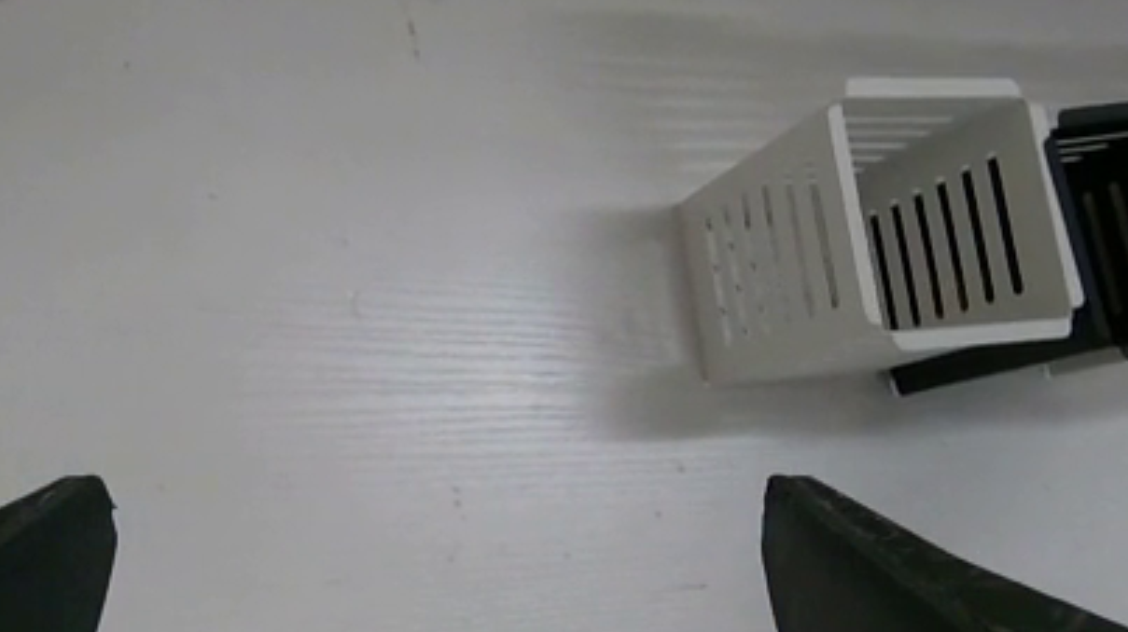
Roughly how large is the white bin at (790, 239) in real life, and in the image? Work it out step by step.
Physical size ≈ 12.7 cm
Edges: (686, 258), (1052, 192)
Size in pixels = sqrt((1052 - 686)^2 + (258 - 192)^2) = 372 px
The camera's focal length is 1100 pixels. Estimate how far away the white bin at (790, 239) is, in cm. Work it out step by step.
Distance = focal length * physical size / size in pixels = 1100 * 12.7 / 372 = 37.6 cm
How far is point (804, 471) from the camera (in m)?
0.430
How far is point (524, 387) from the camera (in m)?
0.402
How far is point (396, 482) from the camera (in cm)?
38.2
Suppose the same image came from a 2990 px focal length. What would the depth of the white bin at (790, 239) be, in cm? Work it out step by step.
Distance = focal length * physical size / size in pixels = 2990 * 12.7 / 372 = 102.1 cm
